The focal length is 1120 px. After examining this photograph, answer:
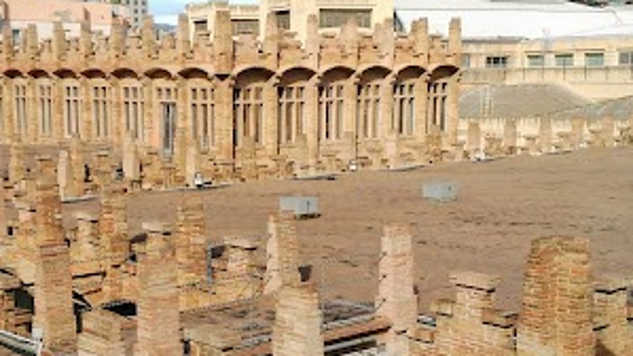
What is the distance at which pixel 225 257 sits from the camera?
57.6ft

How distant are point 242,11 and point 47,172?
122 feet

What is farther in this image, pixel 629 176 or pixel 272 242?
pixel 629 176

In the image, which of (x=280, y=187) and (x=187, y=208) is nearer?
(x=187, y=208)

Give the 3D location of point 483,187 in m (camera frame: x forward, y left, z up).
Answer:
(29.48, -4.26, -0.26)

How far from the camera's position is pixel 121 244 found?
1874 centimetres

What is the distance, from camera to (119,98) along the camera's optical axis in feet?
129

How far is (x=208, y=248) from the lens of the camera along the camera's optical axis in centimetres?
1888

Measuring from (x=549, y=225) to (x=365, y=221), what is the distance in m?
3.67

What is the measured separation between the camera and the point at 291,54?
36.9 m

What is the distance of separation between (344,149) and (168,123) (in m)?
6.87

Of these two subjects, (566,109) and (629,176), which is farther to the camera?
(566,109)

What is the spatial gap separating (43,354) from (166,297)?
9.30 feet

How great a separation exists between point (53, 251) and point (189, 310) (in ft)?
7.15

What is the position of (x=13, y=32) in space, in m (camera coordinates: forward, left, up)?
(55.39, 15.10, 7.27)

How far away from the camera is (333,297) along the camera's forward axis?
644 inches

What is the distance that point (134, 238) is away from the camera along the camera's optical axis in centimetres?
2078

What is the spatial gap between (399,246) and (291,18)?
41554 mm

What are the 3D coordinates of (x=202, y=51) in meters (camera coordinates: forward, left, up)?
(35.12, 3.57, 3.93)

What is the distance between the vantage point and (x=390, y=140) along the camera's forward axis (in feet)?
114

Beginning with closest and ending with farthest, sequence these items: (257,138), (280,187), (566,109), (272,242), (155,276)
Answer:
(155,276), (272,242), (280,187), (257,138), (566,109)

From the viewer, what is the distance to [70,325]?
1551cm

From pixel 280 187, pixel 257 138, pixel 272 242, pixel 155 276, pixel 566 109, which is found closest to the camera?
pixel 155 276
